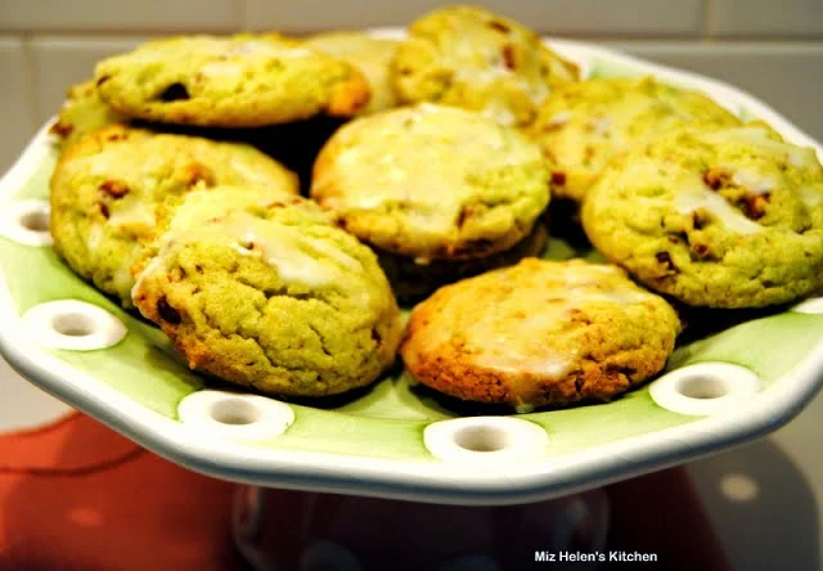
1. Which of these two is the bigger thing: the white circular dot on plate @ [485, 439], the glazed cookie @ [539, 336]?
glazed cookie
2. Estimate the true distance between the white circular dot on plate @ [485, 439] and the glazed cookie @ [539, 336]. Measure in cm.
3.6
3. The glazed cookie @ [539, 336] is how far from the camera, in cm?
35.4
